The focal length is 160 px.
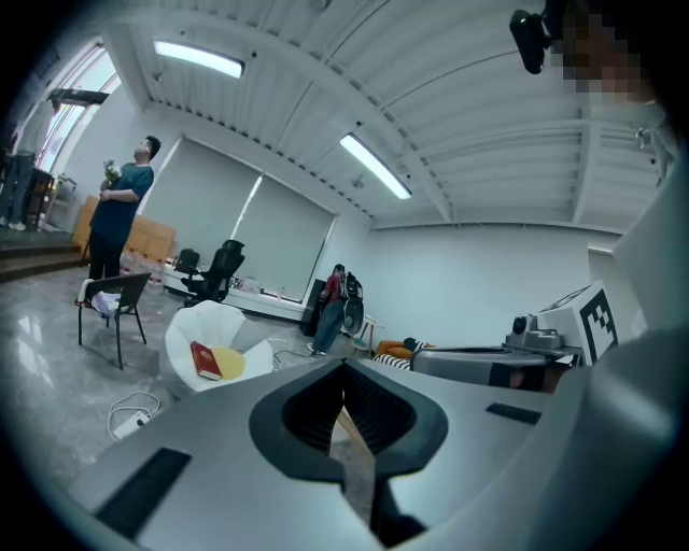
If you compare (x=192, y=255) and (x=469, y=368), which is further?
(x=192, y=255)

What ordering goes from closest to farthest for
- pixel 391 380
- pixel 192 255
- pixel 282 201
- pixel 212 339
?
pixel 391 380 < pixel 212 339 < pixel 192 255 < pixel 282 201

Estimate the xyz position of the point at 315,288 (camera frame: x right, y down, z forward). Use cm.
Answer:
(-50.0, 22.8, 297.8)

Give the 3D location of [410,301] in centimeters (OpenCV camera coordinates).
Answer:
(117.5, 43.7, 267.0)

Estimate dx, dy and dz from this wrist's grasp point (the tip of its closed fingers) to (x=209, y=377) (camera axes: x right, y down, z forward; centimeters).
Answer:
(-83.5, 57.2, 62.9)

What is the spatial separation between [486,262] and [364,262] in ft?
8.258

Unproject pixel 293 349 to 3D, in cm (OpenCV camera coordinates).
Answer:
(-69.5, 102.2, 211.8)

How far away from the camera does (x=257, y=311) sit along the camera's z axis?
2.789 metres

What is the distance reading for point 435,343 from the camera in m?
2.120

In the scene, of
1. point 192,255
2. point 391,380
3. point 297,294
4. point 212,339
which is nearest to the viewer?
point 391,380

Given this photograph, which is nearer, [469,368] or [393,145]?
[469,368]

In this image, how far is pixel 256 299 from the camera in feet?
9.019

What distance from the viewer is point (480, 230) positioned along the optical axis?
204.5 cm

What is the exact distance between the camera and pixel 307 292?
3449mm

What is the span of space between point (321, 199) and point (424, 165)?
80.22 inches

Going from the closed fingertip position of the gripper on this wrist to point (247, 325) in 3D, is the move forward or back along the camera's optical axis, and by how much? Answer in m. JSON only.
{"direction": "forward", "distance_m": 1.264}

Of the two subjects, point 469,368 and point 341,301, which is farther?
point 341,301

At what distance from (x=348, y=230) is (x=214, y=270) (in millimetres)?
2736

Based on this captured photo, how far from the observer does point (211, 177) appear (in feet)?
6.883

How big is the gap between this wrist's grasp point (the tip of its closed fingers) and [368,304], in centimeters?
332.5

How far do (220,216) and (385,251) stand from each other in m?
3.318

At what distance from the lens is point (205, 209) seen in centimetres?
216.5

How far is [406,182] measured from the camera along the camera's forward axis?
2201 mm

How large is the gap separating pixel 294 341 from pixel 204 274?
193.1 cm

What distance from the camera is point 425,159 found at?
5.362ft

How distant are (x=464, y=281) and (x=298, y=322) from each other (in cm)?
310.2

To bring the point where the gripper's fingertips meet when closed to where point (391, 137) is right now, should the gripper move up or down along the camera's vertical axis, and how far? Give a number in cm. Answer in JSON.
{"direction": "up", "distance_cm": 157.6}
